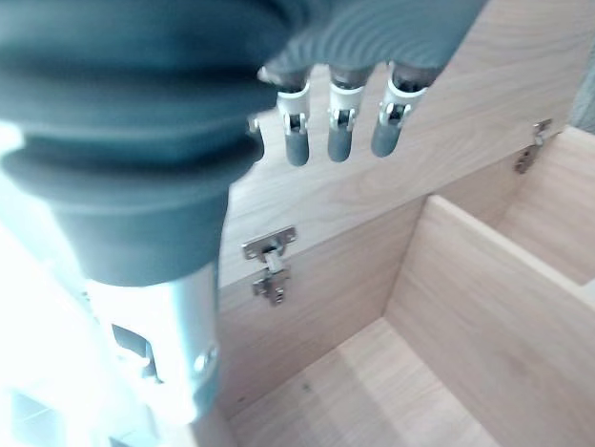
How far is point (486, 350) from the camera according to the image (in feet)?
1.268

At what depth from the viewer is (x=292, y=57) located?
0.251 feet

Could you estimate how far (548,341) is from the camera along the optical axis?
1.027ft

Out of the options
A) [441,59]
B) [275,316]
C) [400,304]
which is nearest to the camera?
[441,59]

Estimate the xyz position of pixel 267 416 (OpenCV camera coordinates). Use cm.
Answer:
(-4.5, 29.0, 43.8)

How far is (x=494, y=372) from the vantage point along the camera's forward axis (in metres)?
0.385

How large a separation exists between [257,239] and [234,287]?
0.060m

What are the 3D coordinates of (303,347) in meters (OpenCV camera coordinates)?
(0.009, 0.189, 0.452)

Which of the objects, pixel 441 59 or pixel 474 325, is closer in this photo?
pixel 441 59

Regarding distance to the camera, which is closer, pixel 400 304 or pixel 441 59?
pixel 441 59

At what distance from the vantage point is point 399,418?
1.439ft

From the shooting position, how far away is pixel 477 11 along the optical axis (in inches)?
3.13

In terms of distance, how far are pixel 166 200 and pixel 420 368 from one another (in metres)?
0.548

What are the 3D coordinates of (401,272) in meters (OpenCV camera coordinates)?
(0.168, 0.080, 0.493)

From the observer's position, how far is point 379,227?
1.309 feet

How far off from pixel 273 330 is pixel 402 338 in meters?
0.269

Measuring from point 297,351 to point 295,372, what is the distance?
5.7 cm

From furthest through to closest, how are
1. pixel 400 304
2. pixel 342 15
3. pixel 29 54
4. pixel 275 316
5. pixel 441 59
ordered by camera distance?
pixel 400 304 > pixel 275 316 > pixel 441 59 > pixel 342 15 > pixel 29 54

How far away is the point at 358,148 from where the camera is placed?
314 millimetres

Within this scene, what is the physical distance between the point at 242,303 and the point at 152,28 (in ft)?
1.034

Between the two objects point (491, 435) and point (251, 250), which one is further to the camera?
point (491, 435)

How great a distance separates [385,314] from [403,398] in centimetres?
14.0

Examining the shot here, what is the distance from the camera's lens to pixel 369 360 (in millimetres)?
505
